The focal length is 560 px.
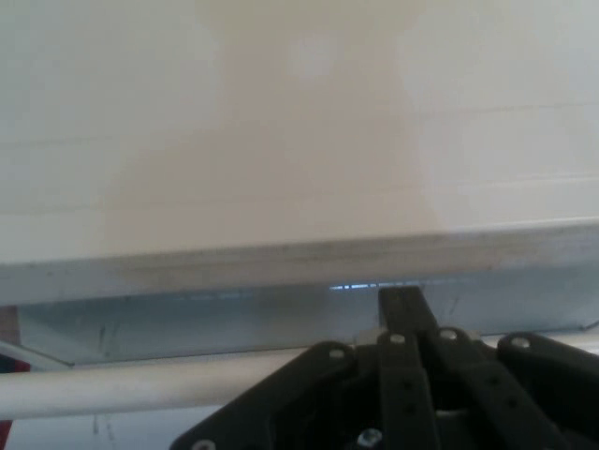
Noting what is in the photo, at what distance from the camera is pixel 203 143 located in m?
0.24

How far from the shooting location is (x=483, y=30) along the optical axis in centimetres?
26.9

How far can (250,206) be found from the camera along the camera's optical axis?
0.766 ft

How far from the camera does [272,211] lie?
9.17 inches

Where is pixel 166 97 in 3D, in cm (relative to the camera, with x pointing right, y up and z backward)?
(-6.0, 5.7, -25.4)

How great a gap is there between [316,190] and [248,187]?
0.03m

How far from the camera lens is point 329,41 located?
266mm

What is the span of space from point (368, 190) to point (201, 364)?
97 millimetres

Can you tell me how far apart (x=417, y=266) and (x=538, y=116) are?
0.277ft

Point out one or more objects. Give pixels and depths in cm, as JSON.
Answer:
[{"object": "handle", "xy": [141, 384], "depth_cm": 21.5}]

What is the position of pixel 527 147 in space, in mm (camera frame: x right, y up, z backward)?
(97, 33, -244)

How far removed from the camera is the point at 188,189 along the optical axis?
23.7 cm

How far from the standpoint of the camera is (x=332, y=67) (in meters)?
0.26

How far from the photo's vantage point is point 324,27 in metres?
0.27

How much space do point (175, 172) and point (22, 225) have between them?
2.51 inches
